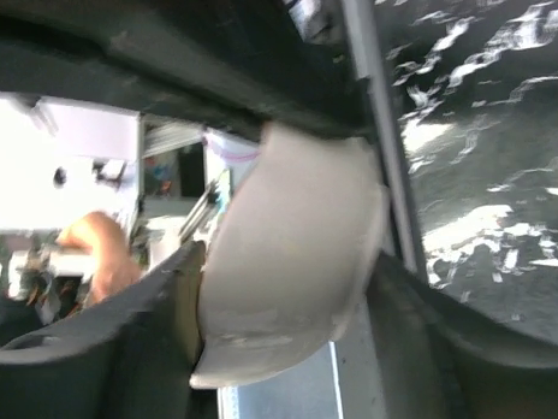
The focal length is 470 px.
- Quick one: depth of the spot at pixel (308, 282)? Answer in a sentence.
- The depth of the spot at pixel (308, 282) is 0.118m.
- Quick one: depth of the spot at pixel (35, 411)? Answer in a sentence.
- The depth of the spot at pixel (35, 411) is 0.054m.
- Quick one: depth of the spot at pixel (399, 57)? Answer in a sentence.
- The depth of the spot at pixel (399, 57) is 0.410m.
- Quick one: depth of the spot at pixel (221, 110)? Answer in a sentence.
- The depth of the spot at pixel (221, 110) is 0.121m.
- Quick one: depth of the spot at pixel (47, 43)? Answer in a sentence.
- The depth of the spot at pixel (47, 43) is 0.105m.
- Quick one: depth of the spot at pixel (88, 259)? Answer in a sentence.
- The depth of the spot at pixel (88, 259) is 1.157m.
